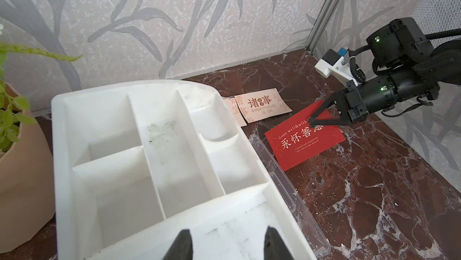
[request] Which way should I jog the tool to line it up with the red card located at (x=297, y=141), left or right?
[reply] Right
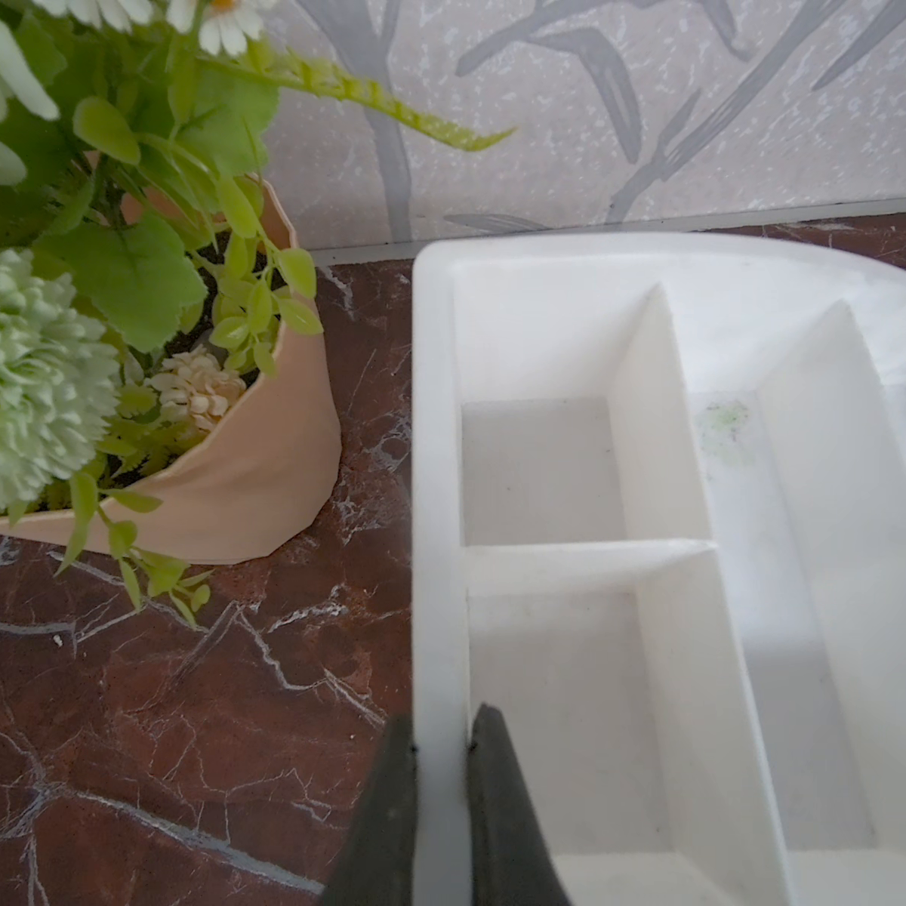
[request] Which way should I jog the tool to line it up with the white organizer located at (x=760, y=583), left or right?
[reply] Right
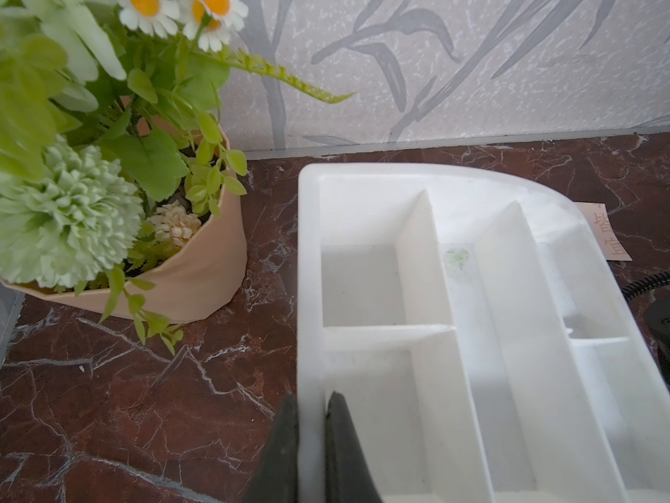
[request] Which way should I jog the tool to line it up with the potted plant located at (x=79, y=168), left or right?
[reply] Left
